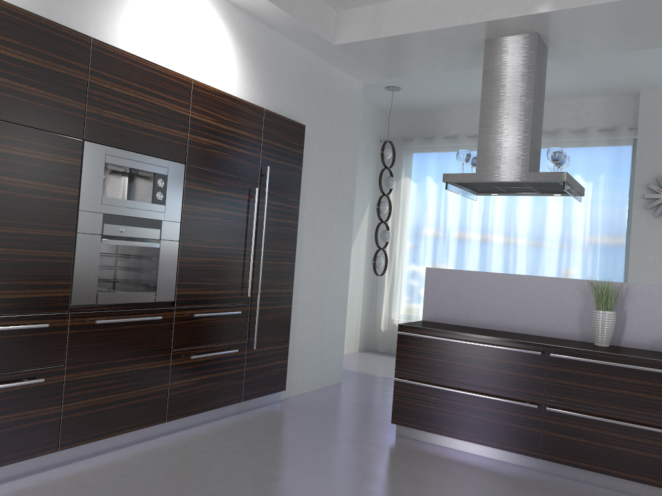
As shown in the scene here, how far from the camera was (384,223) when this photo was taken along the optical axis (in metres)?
7.24

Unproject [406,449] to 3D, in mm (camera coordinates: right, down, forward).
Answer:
(537, 1436, 4089)

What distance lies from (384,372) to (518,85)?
12.1 ft

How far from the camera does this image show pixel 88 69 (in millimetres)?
3319

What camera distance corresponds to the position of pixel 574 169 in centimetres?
702

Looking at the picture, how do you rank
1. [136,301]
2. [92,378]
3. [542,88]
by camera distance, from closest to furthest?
[92,378]
[136,301]
[542,88]

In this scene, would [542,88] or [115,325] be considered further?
[542,88]

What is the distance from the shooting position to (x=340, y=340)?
604cm

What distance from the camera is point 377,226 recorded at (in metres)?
7.08

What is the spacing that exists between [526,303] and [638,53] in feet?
9.74

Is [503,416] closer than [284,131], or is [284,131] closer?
[503,416]

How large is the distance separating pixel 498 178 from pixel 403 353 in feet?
5.22

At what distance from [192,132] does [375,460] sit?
257 cm

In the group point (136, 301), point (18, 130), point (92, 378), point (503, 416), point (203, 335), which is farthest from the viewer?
point (203, 335)

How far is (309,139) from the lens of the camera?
5.35 metres

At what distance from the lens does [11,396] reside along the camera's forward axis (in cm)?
303

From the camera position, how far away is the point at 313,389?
5659 mm

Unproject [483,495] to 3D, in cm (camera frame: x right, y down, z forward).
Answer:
(89, 145, 337)

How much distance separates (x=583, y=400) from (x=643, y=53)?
12.0ft

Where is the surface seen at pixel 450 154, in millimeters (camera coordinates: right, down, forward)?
(1639, -1284, 7878)

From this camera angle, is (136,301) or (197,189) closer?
(136,301)

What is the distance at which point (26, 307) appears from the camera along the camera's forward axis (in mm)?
3081

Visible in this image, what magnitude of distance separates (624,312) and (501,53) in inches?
87.1
